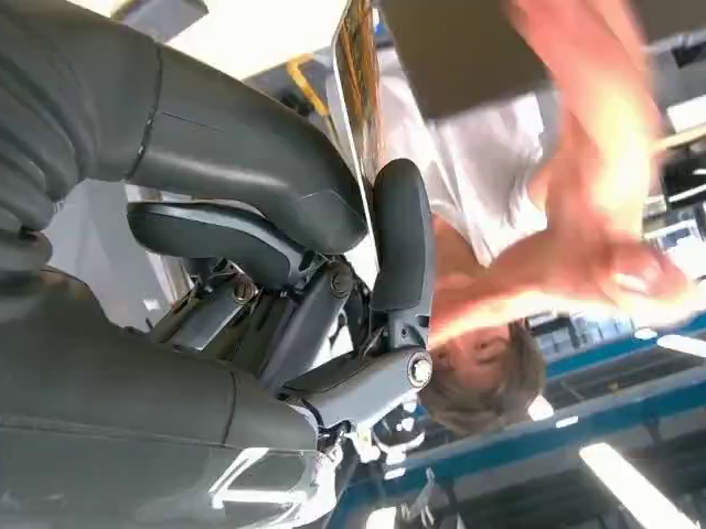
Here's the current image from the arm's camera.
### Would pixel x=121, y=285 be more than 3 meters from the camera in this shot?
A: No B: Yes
A

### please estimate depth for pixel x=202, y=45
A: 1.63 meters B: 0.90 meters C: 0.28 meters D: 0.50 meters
D

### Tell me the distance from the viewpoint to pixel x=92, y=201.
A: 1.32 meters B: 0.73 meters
A

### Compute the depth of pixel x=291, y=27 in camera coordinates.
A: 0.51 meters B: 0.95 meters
A

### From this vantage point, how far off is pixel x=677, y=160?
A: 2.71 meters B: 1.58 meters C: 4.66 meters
A

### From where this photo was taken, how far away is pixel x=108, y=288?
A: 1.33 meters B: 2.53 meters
A

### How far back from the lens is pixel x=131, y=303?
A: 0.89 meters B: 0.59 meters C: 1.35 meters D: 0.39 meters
C

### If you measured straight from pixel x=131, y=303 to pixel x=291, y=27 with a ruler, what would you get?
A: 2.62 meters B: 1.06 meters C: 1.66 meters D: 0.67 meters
B

